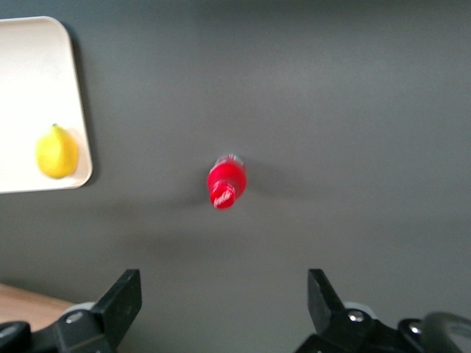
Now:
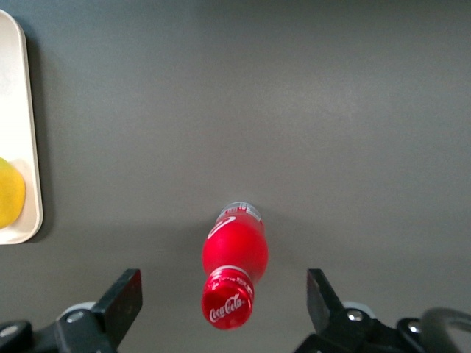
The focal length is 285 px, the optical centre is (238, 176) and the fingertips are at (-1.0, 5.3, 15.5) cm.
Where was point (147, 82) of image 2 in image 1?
[160, 70]
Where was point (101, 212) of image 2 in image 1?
[132, 163]
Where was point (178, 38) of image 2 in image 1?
[182, 36]
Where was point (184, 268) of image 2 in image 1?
[192, 199]
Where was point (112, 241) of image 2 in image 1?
[141, 184]
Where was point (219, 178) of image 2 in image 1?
[214, 137]
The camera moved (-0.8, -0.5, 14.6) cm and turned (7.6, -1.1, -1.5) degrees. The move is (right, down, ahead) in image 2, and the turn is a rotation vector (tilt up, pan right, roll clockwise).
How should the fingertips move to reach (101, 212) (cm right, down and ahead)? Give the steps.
Match in image 1: (132, 163)
Lens distortion: small
Without the rotation = (132, 163) rotated by (-7.6, 1.1, 1.5) degrees = (138, 198)
Shift in x = 138 − 101 = 37 px
Pixels from centre = 138 − 238 = -100 px
Depth = (focal length × move right − pixels from centre × move ahead) ÷ shift = (285 × (-0.8) − (-100) × 14.6) ÷ 37 = (-228 − (-1460)) ÷ 37 = 1232 ÷ 37 = 33.3 cm
Right of the camera ≈ -16.2 cm
Down from the camera ≈ 4.2 cm
From the fingertips = (right, down, depth) − fingertips = (-16.2, 4.2, 33.3) − (-1.0, 5.3, 15.5) = (-15.2, -1.1, 17.8) cm
Would the fingertips close on that exact spot? no
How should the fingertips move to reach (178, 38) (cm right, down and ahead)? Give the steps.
Match in image 1: (182, 36)
Lens distortion: small
Without the rotation = (182, 36) rotated by (-7.6, 1.1, 1.5) degrees = (193, 79)
Shift in y = 79 − 38 = 41 px
Pixels from centre = 79 − 176 = -97 px
Depth = (focal length × move down − pixels from centre × move ahead) ÷ shift = (285 × (-0.5) − (-97) × 14.6) ÷ 41 = (-142.5 − (-1416.2)) ÷ 41 = 1273.7 ÷ 41 = 31.1 cm
Right of the camera ≈ -6.7 cm
Down from the camera ≈ -15.3 cm
From the fingertips = (right, down, depth) − fingertips = (-6.7, -15.3, 31.1) − (-1.0, 5.3, 15.5) = (-5.7, -20.6, 15.6) cm
Would the fingertips close on that exact spot? no
